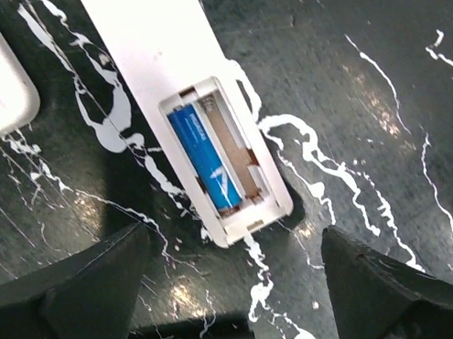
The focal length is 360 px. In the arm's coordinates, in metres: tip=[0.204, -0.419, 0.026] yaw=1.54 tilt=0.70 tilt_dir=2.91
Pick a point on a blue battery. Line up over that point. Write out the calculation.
Blue battery: pixel (186, 123)
Going straight down, the gripper lands at: (232, 233)
Gap right in the image: about -0.019 m
Gap up in the image: about 0.044 m
Image right, in the arm's axes = (cos(yaw), sin(yaw)) = (cos(1.54), sin(1.54)) = (0.031, 1.000)
Image up, in the arm's axes = (-sin(yaw), cos(yaw)) = (-1.000, 0.031)
Move = gap right * image right + gap up * image up = -0.019 * (0.031, 1.000) + 0.044 * (-1.000, 0.031) = (-0.045, -0.018) m
New position = tip + move = (0.204, -0.419) + (-0.045, -0.018) = (0.159, -0.437) m
Distance to move = sqrt((-0.045)^2 + (-0.018)^2) = 0.048 m
Lined up to begin with (within 0.02 m)? 0.048 >= 0.02, so no
